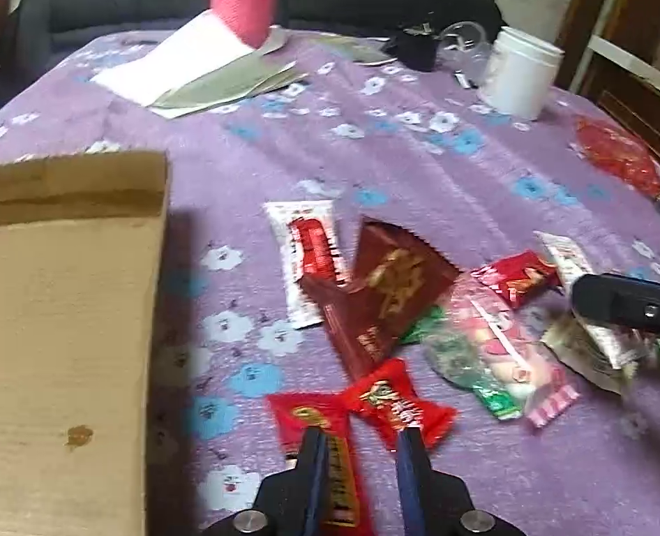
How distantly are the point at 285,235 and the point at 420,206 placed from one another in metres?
0.11

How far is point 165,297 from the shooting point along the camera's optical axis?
0.19 metres

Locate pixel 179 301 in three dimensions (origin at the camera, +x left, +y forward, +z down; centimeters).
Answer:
(7.0, 19.2, 1.4)

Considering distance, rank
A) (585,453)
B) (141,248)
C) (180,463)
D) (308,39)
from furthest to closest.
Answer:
(308,39) → (141,248) → (585,453) → (180,463)

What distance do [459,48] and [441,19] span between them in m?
1.01

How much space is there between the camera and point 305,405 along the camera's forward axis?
15.8 centimetres

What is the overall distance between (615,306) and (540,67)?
0.41 metres

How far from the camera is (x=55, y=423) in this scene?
133 millimetres

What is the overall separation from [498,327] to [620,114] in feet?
4.52

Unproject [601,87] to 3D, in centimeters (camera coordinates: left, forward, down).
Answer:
(-91.9, 119.8, -67.9)

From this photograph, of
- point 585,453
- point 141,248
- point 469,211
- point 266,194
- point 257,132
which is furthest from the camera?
point 257,132

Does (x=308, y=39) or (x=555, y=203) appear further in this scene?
(x=308, y=39)

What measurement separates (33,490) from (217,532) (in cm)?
9.6

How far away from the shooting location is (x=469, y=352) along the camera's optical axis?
0.581ft

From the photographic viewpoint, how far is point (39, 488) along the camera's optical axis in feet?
0.37

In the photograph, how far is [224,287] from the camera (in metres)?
0.20

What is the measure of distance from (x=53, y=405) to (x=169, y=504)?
0.208 feet

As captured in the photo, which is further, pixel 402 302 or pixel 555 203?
pixel 555 203

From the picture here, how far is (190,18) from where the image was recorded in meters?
1.21

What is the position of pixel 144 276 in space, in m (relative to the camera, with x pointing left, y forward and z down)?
(0.090, 0.197, 0.001)

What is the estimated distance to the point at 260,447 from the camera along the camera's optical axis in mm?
146

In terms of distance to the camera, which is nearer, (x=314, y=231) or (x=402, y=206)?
(x=314, y=231)

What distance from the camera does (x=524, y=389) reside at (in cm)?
16.8
